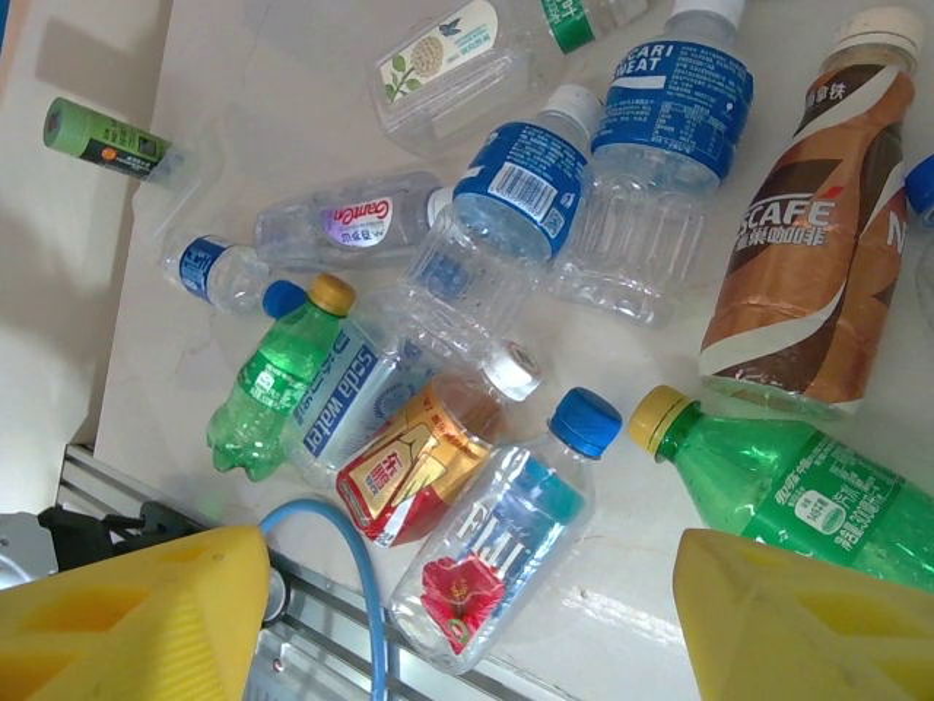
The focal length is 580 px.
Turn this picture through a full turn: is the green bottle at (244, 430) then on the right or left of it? left
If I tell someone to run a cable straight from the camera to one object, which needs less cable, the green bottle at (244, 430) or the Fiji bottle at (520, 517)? the Fiji bottle
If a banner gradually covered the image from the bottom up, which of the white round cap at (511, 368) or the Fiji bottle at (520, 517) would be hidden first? the Fiji bottle
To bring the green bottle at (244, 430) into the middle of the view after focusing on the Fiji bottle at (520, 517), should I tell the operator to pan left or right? left
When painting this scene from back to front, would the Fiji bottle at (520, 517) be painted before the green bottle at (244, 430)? no
